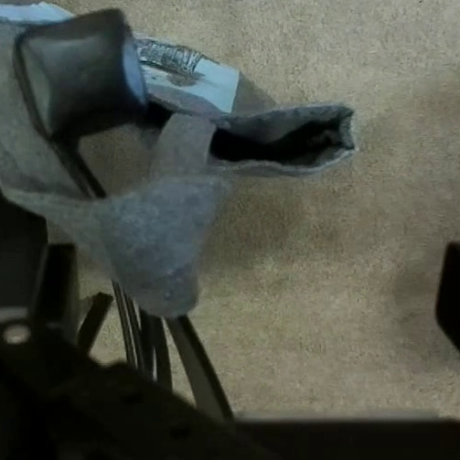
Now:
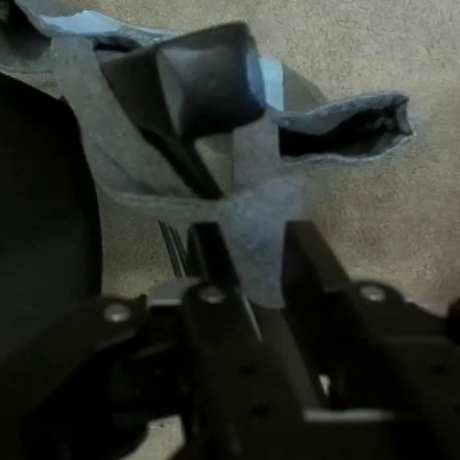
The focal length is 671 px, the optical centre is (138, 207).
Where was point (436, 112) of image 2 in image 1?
[391, 106]
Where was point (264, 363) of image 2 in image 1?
on the gripper
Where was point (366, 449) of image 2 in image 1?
on the gripper
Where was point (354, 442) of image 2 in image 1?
on the gripper
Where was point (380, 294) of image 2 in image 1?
on the gripper
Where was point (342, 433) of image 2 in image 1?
on the gripper
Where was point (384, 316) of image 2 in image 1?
on the gripper
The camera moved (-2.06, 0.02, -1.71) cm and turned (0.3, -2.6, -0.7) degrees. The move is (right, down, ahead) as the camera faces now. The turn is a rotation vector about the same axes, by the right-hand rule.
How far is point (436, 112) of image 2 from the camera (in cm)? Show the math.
Same point in image 1: (391, 106)
Lens distortion: small
Corrected for the turn = (391, 106) rotated by (-0.3, 2.6, 0.7) degrees = (427, 111)
Shift in x = 427 - 436 = -9 px, too small to triangulate
Depth ≈ 102.2 cm
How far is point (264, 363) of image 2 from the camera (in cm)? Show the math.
Same point in image 1: it moves with the camera, so can't triangulate
Depth ≈ 9.9 cm
